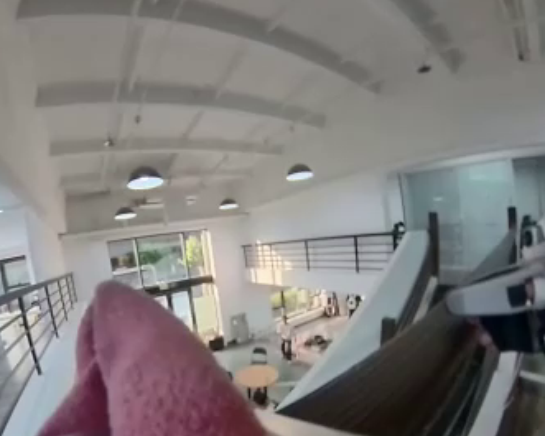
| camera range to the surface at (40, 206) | 2.53 meters. |
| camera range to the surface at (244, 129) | 5.57 meters. |
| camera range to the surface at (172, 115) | 4.25 meters. |
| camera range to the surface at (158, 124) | 4.35 meters. |
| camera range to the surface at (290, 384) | 5.23 meters. |
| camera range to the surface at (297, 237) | 7.05 meters. |
